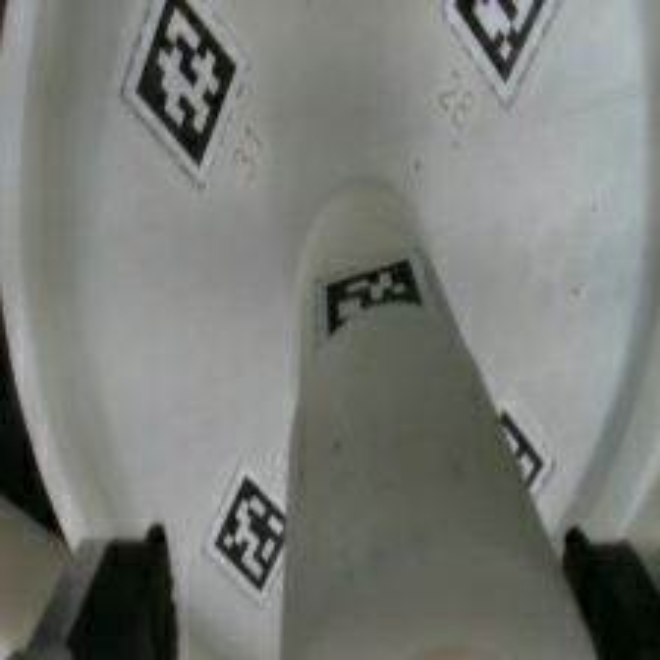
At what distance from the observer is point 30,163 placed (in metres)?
0.12

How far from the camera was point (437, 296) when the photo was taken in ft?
0.33

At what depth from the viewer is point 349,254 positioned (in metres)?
0.12

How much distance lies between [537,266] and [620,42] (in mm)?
41

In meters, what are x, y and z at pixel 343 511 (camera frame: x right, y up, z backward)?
(0.001, -0.014, -0.062)

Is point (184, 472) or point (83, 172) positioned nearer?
point (83, 172)

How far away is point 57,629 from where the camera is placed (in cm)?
6.6

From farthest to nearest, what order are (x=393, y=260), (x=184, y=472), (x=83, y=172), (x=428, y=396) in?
(x=184, y=472)
(x=83, y=172)
(x=393, y=260)
(x=428, y=396)

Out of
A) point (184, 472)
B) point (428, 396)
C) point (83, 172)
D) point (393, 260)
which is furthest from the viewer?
point (184, 472)

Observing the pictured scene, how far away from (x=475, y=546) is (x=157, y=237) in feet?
0.37

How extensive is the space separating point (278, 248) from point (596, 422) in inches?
4.37

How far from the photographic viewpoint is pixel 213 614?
0.17m

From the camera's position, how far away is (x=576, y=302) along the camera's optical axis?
0.485 ft

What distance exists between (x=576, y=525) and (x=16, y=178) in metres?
0.18

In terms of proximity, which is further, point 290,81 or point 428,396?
point 290,81

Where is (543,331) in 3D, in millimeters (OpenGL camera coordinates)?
(67, -1, -150)

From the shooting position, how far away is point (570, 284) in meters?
0.15

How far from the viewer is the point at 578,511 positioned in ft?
0.54

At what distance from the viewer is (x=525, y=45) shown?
130 mm

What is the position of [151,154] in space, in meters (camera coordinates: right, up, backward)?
(-0.052, 0.027, -0.132)

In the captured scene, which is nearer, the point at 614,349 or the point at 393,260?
the point at 393,260

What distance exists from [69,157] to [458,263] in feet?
0.38

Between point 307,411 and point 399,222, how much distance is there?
0.06 meters
